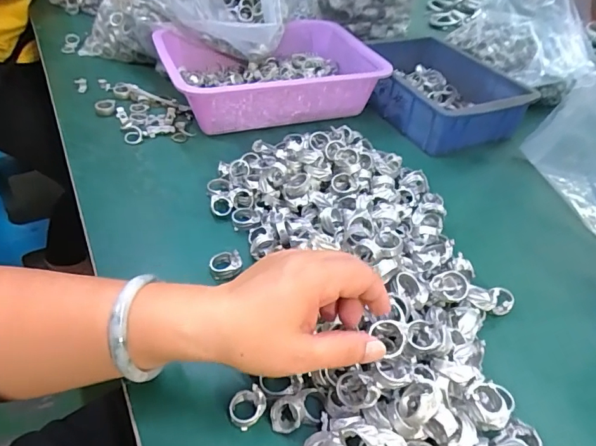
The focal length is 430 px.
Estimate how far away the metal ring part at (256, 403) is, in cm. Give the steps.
Endpoints: (230, 421), (264, 394)
Physical size: about 3.1 cm
Size in pixels = sqrt((264 - 230)^2 + (421 - 394)^2) = 43 px
Distance from the camera = focal length * physical size / size in pixels = 430 * 3.1 / 43 = 31.0 cm
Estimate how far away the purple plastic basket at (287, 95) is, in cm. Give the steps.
Endpoints: (172, 83), (392, 67)
Physical size: about 33.3 cm
Size in pixels = sqrt((392 - 172)^2 + (83 - 67)^2) = 221 px
Distance from the camera = focal length * physical size / size in pixels = 430 * 33.3 / 221 = 64.8 cm
